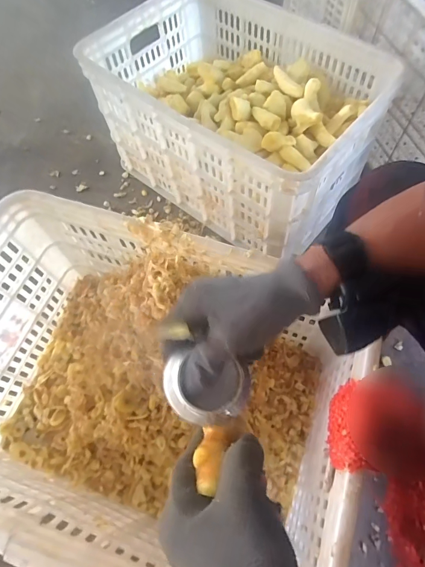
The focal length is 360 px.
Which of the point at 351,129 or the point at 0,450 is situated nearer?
the point at 351,129

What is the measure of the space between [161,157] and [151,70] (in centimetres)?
24.0

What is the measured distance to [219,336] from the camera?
0.250 metres

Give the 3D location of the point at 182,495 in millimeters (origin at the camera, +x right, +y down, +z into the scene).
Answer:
(-17, 128, 228)

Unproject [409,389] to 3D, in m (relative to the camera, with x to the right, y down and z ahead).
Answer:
(0.213, 0.113, 0.383)

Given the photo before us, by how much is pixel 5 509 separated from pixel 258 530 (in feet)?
1.008

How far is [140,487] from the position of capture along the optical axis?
1.908 ft

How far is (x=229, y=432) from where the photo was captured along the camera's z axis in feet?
0.871

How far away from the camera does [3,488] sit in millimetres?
421

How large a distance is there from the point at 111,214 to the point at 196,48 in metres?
0.614

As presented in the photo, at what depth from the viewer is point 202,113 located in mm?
726

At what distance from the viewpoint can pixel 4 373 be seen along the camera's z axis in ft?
2.012

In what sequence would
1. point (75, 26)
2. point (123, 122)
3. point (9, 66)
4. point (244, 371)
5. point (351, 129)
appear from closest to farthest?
point (244, 371)
point (351, 129)
point (123, 122)
point (9, 66)
point (75, 26)

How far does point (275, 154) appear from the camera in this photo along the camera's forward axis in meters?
0.654

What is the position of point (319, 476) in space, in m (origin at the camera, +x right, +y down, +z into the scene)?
(0.128, 0.226, 0.431)

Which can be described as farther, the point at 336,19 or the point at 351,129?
the point at 336,19

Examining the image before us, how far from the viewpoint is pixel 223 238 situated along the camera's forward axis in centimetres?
81.5

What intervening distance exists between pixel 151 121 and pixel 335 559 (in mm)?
650

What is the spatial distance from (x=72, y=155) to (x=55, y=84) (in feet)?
0.929

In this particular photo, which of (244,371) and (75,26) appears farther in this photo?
(75,26)

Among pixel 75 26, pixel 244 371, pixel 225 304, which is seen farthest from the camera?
pixel 75 26

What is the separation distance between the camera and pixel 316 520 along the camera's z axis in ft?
1.292

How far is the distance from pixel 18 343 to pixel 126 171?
47.9 centimetres
